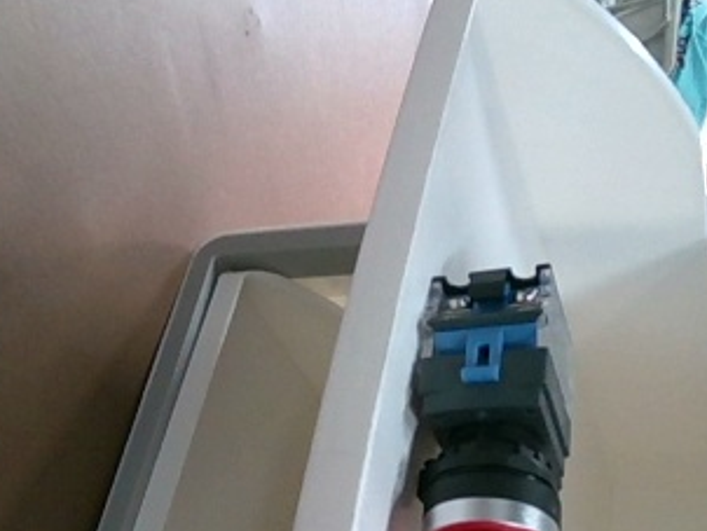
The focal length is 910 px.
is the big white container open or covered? It's open, with nothing covering it.
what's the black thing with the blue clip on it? a push-button switch
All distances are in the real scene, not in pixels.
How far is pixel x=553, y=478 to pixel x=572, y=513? Around 16 cm
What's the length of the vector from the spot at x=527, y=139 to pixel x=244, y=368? Around 15 cm
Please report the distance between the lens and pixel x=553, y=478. Around 18 cm
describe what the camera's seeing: A black push-button switch with a blue clip, a silver ring and a red end is by the edge of a white container, with a grey-rimmed container and a pinkish-brown surface to the left.
